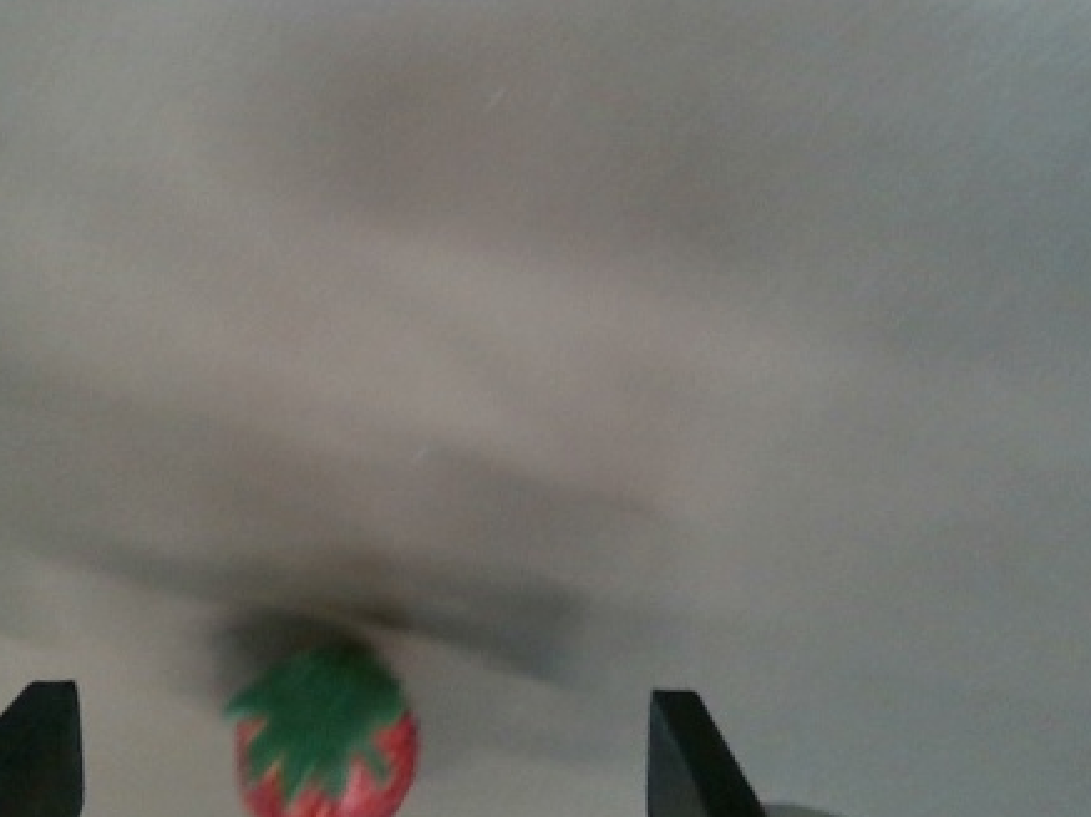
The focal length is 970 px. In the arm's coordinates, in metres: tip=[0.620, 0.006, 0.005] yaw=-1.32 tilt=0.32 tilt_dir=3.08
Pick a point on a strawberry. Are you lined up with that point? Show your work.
Strawberry: at (327, 736)
Where the gripper would land: (373, 705)
Offset right in the image ≈ -0.005 m
Offset up in the image ≈ 0.004 m
Image right, in the arm's axes = (cos(yaw), sin(yaw)) = (cos(-1.32), sin(-1.32)) = (0.248, -0.969)
Image up, in the arm's axes = (-sin(yaw), cos(yaw)) = (0.969, 0.248)
Move = offset right × image right + offset up × image up = -0.005 × (0.248, -0.969) + 0.004 × (0.969, 0.248) = (0.003, 0.006) m
Goal = tip + move = (0.620, 0.006) + (0.003, 0.006) = (0.623, 0.012) m
Distance to move = √(0.003² + 0.006²) = 0.007 m
Lined up (within 0.02 m)? 0.007 < 0.02, so yes
